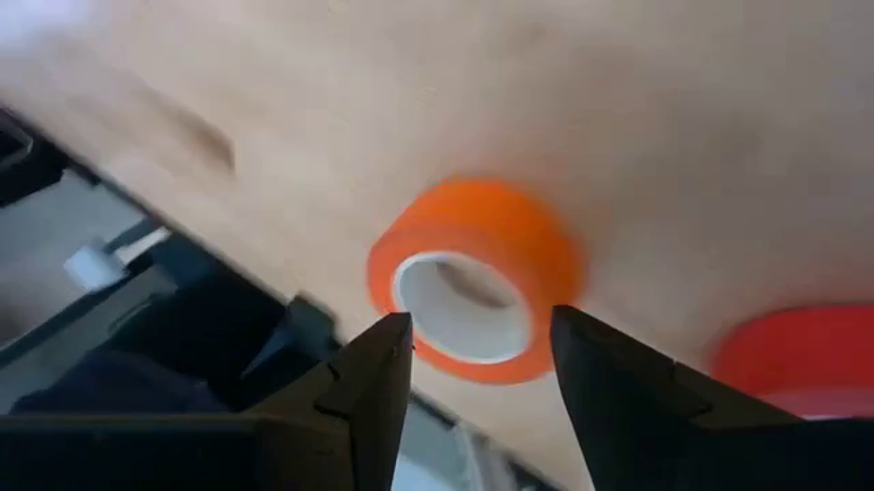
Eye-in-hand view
By how much should the gripper move forward to bring its tips level with the orange tape roll located at (474, 227), in m?
0.011
What would it take, sideways and vertically, for the arm to point at the orange tape roll located at (474, 227), in m? Count right and down as positive.
[-0.001, -0.022]
